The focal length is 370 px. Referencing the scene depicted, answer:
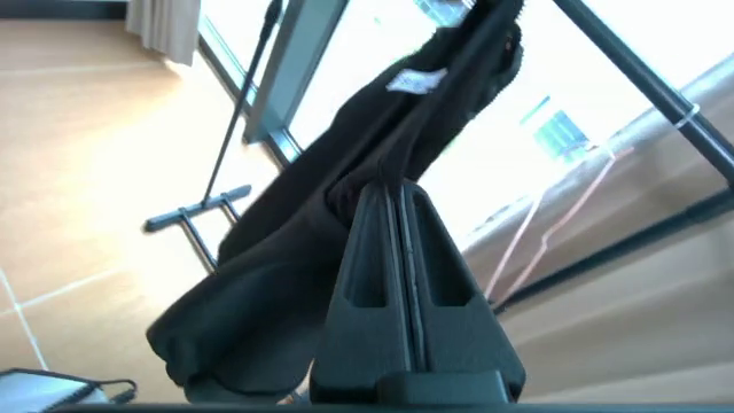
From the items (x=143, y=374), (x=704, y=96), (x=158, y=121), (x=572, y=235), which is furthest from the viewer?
(x=158, y=121)

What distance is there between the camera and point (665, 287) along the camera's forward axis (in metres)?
0.60

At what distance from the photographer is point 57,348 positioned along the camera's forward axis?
0.93m

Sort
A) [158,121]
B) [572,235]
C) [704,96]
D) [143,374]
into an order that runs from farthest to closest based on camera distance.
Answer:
[158,121], [143,374], [572,235], [704,96]

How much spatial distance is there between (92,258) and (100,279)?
0.07 m

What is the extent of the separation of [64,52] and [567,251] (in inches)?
71.73

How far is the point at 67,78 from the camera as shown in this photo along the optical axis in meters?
1.33

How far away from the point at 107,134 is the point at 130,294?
59.7 cm

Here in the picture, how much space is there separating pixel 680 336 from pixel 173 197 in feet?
4.54

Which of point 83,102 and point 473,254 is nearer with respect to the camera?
point 473,254

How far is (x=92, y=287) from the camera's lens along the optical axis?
1.03 meters

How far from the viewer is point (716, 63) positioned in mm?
493

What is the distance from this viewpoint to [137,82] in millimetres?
1465

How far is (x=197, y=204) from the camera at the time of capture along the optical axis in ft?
4.20

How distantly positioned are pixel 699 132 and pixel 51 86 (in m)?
1.75

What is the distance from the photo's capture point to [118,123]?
132.7cm

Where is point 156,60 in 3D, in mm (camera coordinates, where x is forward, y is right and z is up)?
(1578, -901, 644)

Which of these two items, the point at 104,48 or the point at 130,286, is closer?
the point at 130,286

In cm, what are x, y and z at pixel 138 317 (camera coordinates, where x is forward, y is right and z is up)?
(104.2, -64.6, -30.8)

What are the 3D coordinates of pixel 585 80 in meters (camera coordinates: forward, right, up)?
(0.789, 0.477, 0.277)

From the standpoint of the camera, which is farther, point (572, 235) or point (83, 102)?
point (83, 102)

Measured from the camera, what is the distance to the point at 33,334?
0.93 metres

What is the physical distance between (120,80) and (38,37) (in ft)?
1.06
